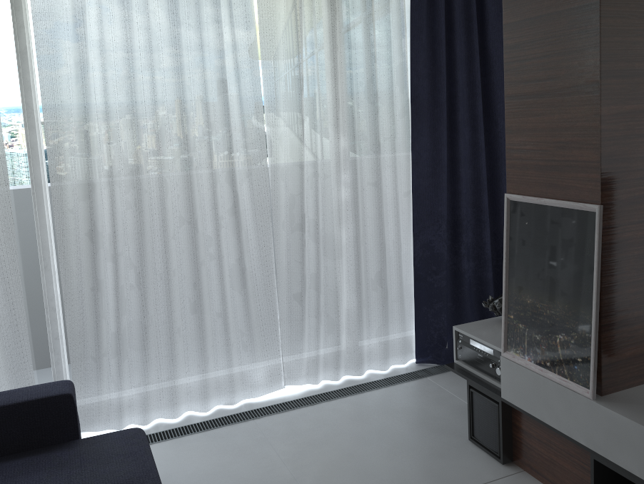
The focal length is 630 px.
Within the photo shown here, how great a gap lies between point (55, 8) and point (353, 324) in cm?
234

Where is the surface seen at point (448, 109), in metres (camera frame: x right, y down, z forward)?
(0.79, -0.83, 3.89)

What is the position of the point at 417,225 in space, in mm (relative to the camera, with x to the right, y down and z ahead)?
(586, -102, 3885)

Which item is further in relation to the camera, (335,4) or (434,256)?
(434,256)

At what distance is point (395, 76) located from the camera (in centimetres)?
372

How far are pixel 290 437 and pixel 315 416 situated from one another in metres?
0.24

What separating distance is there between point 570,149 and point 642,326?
0.71 m

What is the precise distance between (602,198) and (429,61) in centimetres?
185

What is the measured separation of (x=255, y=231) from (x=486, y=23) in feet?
6.33

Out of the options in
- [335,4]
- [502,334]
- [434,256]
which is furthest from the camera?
[434,256]

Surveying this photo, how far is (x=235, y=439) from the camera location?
127 inches

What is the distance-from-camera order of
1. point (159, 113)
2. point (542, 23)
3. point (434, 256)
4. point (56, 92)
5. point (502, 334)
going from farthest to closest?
point (434, 256)
point (159, 113)
point (56, 92)
point (502, 334)
point (542, 23)

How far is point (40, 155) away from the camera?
10.2 feet

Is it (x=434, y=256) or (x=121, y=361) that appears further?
(x=434, y=256)

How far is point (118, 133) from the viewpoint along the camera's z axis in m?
3.17

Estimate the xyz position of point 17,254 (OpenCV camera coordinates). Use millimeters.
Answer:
(-1485, 62, 3078)

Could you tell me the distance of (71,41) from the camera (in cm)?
299

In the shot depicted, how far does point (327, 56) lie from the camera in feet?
11.5

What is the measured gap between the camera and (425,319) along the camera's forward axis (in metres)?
4.02

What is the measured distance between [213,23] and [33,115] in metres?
1.01

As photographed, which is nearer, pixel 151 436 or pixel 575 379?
pixel 575 379

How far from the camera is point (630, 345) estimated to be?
7.74 feet

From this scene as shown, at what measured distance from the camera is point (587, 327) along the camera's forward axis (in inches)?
91.0
